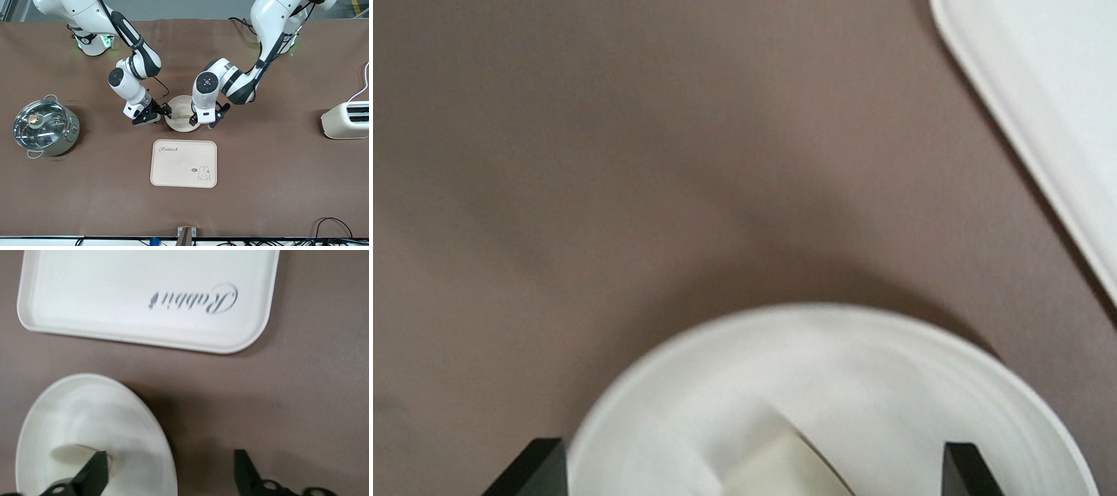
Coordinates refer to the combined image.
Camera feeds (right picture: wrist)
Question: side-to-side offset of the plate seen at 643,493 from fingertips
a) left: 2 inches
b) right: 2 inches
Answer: a)

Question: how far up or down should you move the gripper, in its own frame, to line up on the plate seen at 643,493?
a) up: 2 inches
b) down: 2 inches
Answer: b)

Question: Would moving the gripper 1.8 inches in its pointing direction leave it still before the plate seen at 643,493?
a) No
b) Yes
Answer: b)

